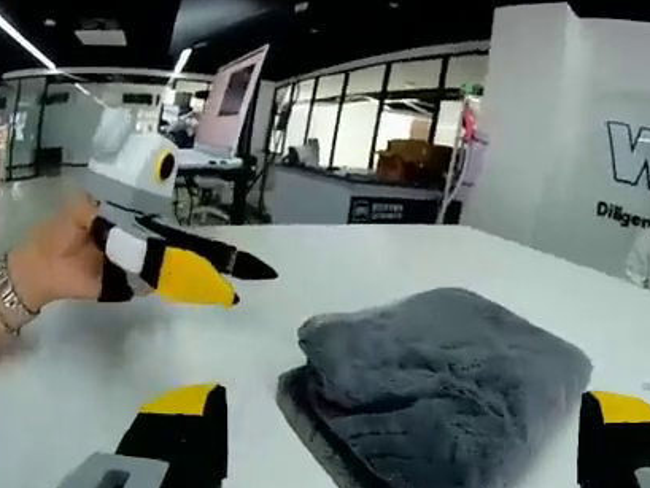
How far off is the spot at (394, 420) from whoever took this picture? 0.159 m.
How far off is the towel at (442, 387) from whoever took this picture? 0.174 m.
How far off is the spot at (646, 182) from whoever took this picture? 1.513 m.
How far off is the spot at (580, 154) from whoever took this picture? 1.916 m.
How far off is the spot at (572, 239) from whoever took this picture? 2.023 m.
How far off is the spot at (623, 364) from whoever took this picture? 0.260 m.
